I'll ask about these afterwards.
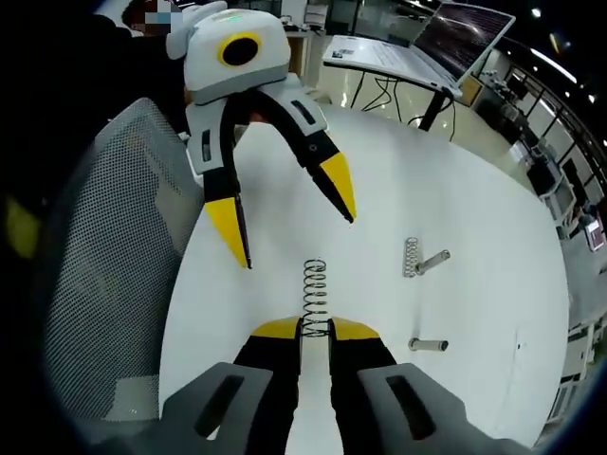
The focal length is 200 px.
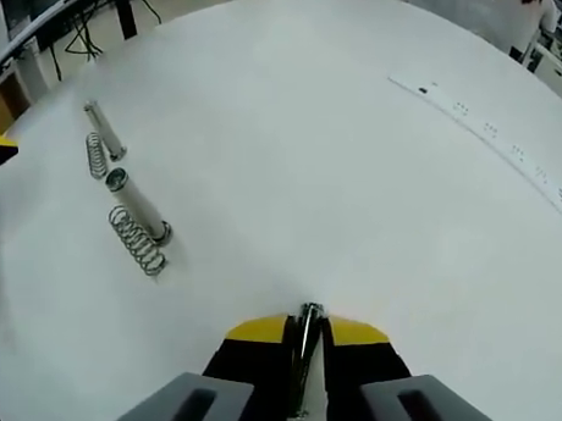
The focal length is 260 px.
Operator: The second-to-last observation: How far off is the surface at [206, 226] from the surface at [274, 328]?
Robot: ~194 mm
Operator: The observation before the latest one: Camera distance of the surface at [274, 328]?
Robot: About 93 mm.
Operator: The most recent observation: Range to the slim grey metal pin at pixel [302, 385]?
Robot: Maybe 105 mm.
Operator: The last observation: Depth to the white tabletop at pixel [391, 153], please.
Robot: 186 mm from the camera.
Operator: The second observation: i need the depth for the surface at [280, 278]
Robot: It's roughly 138 mm from the lens.
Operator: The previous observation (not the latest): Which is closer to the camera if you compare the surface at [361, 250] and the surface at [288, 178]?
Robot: Looks like the surface at [361, 250].
